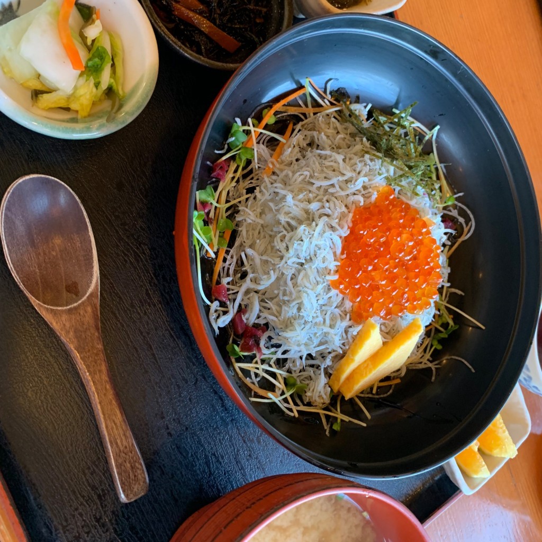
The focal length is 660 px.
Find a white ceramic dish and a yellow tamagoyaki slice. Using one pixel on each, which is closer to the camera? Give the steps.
White ceramic dish: pixel (494, 464), depth ≈ 36.3 cm
Yellow tamagoyaki slice: pixel (382, 360), depth ≈ 31.9 cm
Compare the depths: 31.9 < 36.3
Closer: yellow tamagoyaki slice
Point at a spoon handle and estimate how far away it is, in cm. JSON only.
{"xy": [107, 404], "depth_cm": 28.8}
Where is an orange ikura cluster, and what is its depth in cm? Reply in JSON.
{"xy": [388, 261], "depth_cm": 32.4}
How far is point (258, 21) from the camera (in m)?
0.336
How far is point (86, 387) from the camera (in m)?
0.288
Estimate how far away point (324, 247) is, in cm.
32.3
